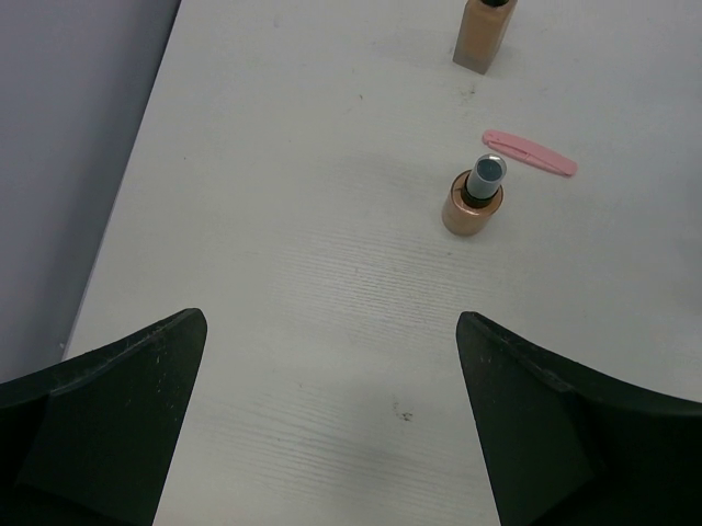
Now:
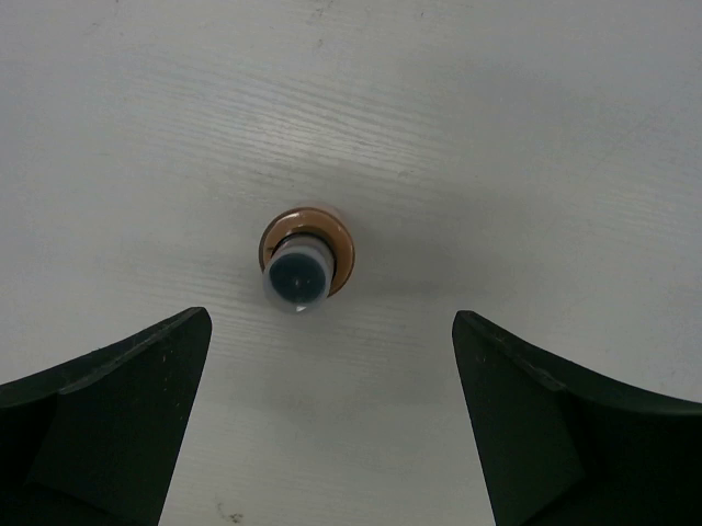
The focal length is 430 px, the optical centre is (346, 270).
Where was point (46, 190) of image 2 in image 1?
[311, 188]
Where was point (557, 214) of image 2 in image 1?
[619, 201]
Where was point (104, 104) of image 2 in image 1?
[349, 145]
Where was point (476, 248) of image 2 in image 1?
[568, 221]
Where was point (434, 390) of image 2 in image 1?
[550, 317]
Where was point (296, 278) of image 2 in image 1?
[489, 168]
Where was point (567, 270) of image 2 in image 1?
[632, 235]
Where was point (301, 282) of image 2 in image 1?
[491, 170]
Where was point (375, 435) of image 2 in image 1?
hidden
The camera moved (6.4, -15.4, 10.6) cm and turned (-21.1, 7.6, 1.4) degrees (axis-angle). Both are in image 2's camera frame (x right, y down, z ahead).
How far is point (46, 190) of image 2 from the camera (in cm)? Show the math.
Match in image 1: (311, 188)
Lens distortion: small
With the camera's turn undone = (311, 188) rotated by (21.1, -7.6, -1.4) degrees = (237, 0)
Parallax in x = 237 - 46 = 191 px
Pixels from centre = 237 - 346 = -109 px
Depth = (focal length · move right - pixels from centre · move ahead) / parallax = (430 · 6.4 - (-109) · 10.6) / 191 = (2752 - (-1155.4)) / 191 = 3907.4 / 191 = 20.5 cm
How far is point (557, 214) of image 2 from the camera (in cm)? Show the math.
Match in image 1: (619, 201)
Lens distortion: small
With the camera's turn undone = (619, 201) rotated by (21.1, -7.6, -1.4) degrees = (571, 26)
Parallax in y = 26 - 214 = -188 px
Pixels from centre = 26 - 270 = -244 px
Depth = (focal length · move down - pixels from centre · move ahead) / parallax = (430 · (-15.4) - (-244) · 10.6) / (-188) = (-6622 - (-2586.4)) / (-188) = -4035.6 / (-188) = 21.5 cm
